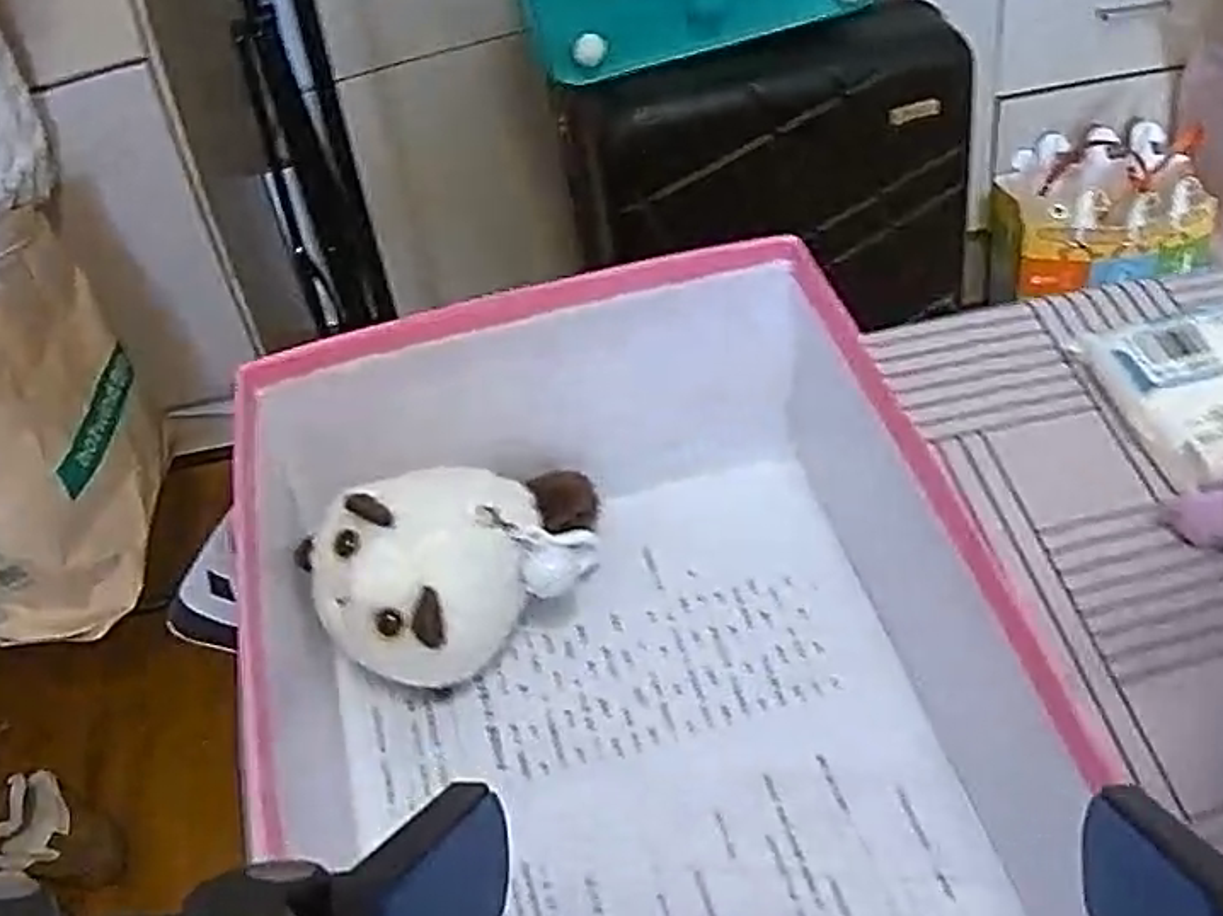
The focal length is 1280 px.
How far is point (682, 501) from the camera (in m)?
0.499
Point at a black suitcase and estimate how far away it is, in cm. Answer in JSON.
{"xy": [777, 145], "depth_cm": 102.7}
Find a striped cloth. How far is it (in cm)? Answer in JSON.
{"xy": [1050, 554], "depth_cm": 48.4}
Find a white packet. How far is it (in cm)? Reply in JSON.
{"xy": [1220, 366], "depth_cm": 52.7}
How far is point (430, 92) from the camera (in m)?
1.117
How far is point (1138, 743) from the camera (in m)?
0.423
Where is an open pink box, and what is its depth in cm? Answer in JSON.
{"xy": [590, 298], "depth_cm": 43.3}
